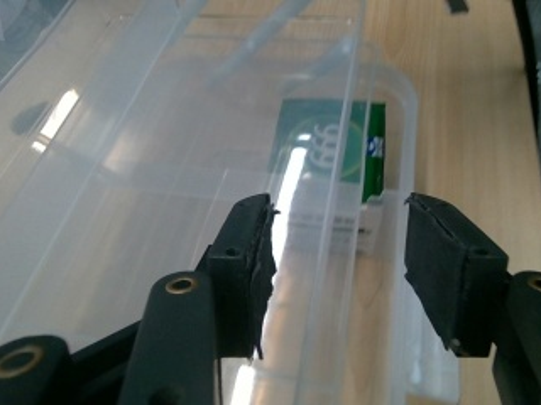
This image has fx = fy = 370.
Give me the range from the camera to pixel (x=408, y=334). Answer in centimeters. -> It's 15.9 centimeters away.
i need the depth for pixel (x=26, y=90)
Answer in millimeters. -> That's 457 millimeters.
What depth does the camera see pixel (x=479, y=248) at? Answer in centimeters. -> It's 7.3 centimeters away.
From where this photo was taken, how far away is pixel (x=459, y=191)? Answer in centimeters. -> Roughly 29.1 centimeters from the viewpoint.
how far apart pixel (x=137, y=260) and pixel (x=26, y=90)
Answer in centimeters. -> About 29.1 centimeters.
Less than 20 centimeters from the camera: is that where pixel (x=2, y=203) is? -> No
